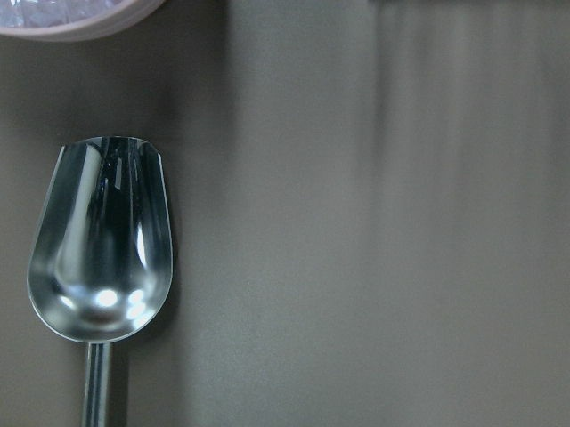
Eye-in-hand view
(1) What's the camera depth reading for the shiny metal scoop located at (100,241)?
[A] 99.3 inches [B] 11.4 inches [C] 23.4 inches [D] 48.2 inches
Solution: B
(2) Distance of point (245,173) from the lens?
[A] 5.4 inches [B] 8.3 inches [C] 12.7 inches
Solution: C
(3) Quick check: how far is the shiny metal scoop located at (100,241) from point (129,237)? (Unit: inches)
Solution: 0.8 inches
